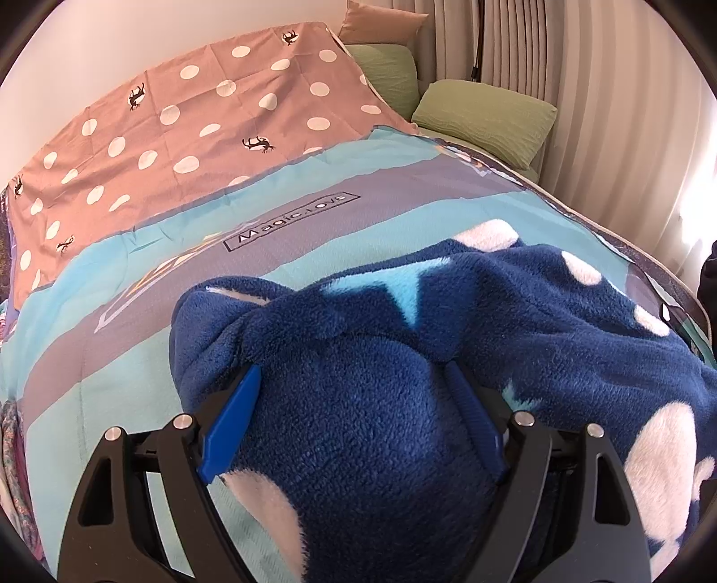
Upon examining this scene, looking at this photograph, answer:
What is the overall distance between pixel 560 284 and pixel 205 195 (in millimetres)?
613

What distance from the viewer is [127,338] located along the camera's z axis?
183 millimetres

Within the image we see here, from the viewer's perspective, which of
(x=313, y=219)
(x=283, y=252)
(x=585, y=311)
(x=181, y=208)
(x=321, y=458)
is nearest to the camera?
(x=321, y=458)

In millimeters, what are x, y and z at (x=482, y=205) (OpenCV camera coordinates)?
(166, -114, 323)

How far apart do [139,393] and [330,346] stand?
16.4cm

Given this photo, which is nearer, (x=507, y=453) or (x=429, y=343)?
(x=507, y=453)

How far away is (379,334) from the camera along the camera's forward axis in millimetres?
113

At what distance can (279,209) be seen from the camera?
342 mm

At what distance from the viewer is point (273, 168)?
1.842 ft

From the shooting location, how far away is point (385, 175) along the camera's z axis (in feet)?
1.328

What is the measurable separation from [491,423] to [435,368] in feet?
0.134

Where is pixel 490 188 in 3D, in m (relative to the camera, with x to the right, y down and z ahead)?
(0.220, -0.170, 0.390)

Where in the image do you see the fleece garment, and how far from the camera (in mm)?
(515, 323), 109 mm

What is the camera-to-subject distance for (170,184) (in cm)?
48.8

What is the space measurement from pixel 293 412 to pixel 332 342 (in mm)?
33

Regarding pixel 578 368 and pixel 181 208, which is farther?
pixel 181 208

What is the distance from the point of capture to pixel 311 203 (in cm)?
33.1

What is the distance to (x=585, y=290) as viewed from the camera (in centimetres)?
11.3
